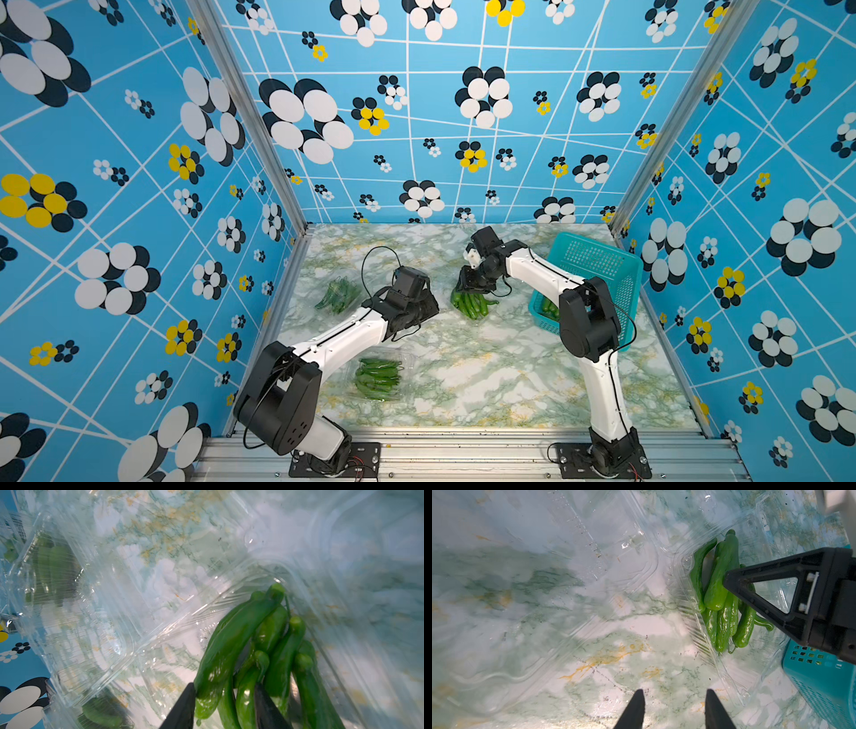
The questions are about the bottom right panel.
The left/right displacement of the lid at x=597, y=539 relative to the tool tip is 2.7 inches left.
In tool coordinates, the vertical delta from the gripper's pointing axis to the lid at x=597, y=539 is 2.1 inches up.
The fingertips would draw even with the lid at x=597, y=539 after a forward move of 4.5 inches.
